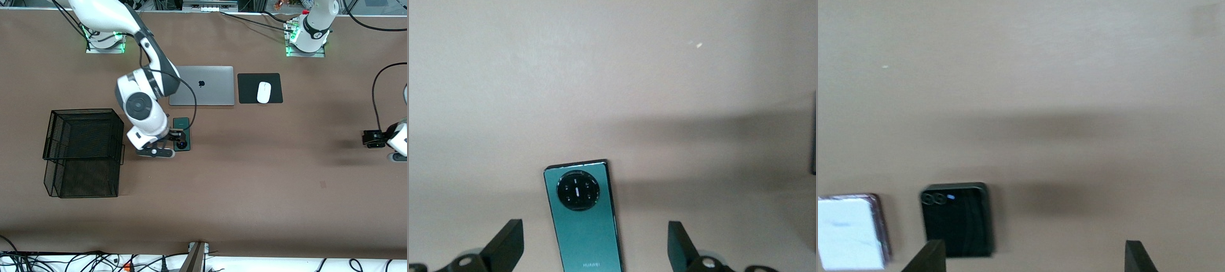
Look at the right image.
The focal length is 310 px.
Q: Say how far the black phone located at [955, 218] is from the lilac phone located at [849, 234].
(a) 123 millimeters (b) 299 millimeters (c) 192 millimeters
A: a
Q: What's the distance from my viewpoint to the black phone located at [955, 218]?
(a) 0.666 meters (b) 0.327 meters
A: b
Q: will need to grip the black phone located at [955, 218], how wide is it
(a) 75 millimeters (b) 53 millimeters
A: a
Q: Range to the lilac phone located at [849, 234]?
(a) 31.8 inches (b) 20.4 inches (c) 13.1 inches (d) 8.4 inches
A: c
